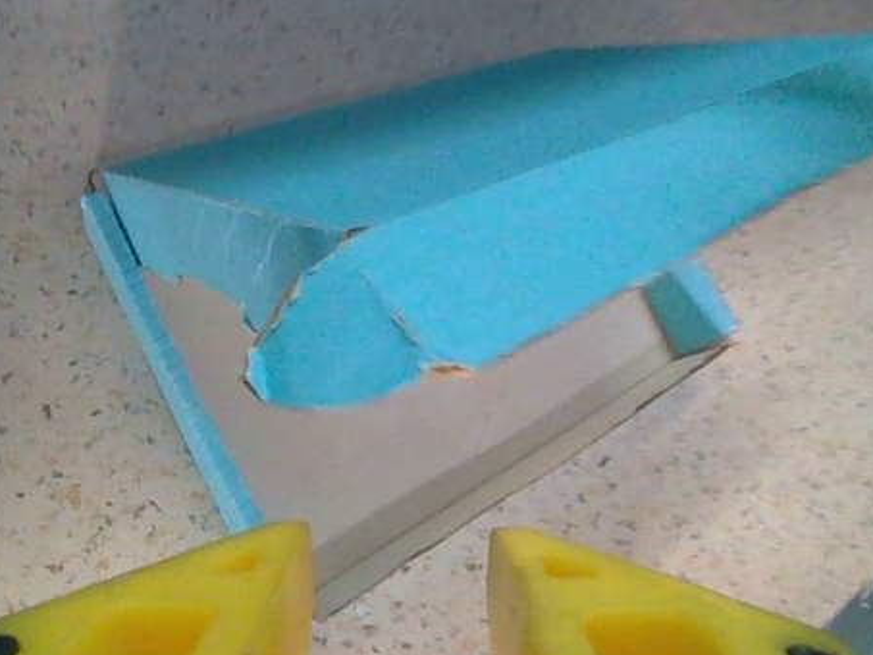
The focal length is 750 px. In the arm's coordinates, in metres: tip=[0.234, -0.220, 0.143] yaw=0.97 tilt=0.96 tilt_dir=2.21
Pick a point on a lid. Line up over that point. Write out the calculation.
Lid: pixel (582, 147)
Spot straight below the gripper: (194, 592)
Offset right in the picture ≈ 0.038 m
Offset up in the picture ≈ 0.074 m
Picture right, in the arm's axes = (cos(yaw), sin(yaw)) = (cos(0.97), sin(0.97)) = (0.565, 0.825)
Picture up, in the arm's axes = (-sin(yaw), cos(yaw)) = (-0.825, 0.565)
Move = offset right × picture right + offset up × picture up = 0.038 × (0.565, 0.825) + 0.074 × (-0.825, 0.565) = (-0.040, 0.073) m
Target = tip + move = (0.234, -0.220) + (-0.040, 0.073) = (0.194, -0.147) m
Distance to move = √((-0.040)² + 0.073²) = 0.083 m
Lined up to begin with (within 0.02 m)? 0.083 ≥ 0.02, so no
